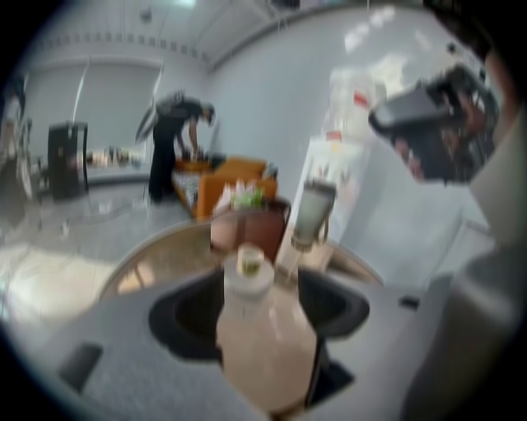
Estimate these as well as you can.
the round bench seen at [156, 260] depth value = 23.2 cm.
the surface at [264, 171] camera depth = 111.2 cm.
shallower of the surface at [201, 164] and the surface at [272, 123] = The surface at [272, 123].
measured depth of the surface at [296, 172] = 100.4 cm.
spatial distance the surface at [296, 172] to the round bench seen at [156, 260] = 103.4 cm.
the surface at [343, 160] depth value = 48.8 cm.
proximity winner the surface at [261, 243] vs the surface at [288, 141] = The surface at [261, 243].
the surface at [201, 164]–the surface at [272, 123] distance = 106.6 cm.
